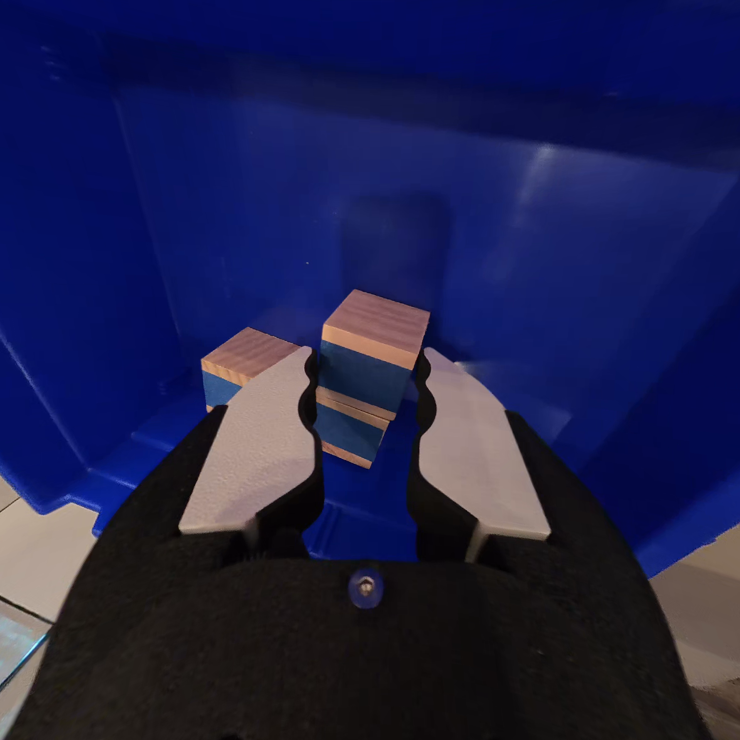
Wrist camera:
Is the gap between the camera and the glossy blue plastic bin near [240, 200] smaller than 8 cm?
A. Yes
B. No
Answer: B.
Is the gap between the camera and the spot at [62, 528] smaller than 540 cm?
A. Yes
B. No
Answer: A.
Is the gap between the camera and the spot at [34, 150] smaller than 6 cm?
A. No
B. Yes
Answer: A.
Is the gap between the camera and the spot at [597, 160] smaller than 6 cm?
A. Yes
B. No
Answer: B.
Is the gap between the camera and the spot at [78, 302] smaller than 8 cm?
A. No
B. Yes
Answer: A.
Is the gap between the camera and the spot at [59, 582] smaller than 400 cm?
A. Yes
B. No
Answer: A.
